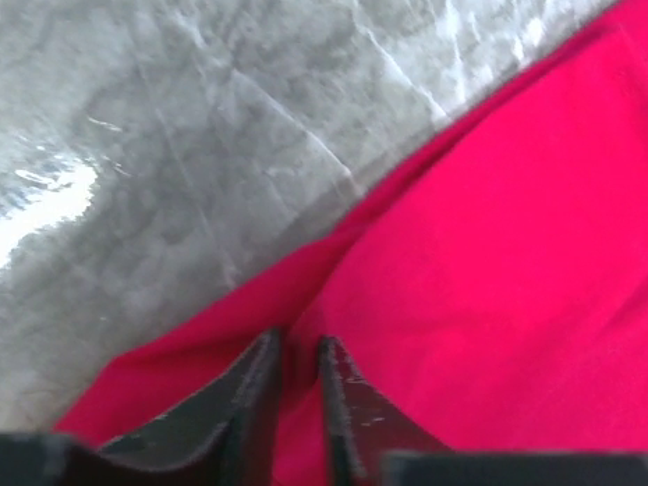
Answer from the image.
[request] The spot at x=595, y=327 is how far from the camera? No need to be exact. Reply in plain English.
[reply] It's roughly 192mm from the lens.
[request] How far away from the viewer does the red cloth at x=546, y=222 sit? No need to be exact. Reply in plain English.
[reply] About 181mm from the camera.
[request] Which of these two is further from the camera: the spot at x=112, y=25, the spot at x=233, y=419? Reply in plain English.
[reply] The spot at x=112, y=25 is deeper.
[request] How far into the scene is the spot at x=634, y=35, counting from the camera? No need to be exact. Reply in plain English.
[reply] The spot at x=634, y=35 sits about 182mm away.
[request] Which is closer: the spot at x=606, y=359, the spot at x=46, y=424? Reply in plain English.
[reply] Closer: the spot at x=46, y=424
